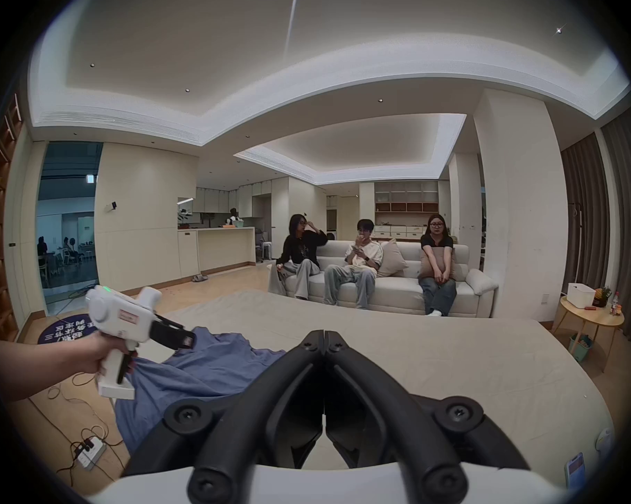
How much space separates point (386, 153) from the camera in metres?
3.989

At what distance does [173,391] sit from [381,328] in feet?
2.825

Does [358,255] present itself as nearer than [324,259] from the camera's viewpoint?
Yes

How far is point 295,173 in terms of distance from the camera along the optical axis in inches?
200.46

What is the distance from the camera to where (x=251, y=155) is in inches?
142.55

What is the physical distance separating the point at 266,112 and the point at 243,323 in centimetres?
230.2

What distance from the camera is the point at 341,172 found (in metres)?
5.668

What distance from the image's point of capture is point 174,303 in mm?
2122

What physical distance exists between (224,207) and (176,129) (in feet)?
14.175

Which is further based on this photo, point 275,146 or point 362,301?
point 275,146

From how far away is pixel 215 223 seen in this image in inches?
242.51

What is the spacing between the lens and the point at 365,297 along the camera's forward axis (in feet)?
5.890

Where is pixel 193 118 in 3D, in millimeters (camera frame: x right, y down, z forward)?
(-1875, -2017, 2168)

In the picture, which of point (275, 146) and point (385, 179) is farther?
point (385, 179)

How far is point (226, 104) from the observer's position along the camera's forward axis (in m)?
2.038

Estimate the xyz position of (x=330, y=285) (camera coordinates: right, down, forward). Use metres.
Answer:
(0.151, 0.346, 2.004)

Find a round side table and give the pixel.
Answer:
(586, 317)

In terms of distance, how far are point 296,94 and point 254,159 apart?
225.8 centimetres
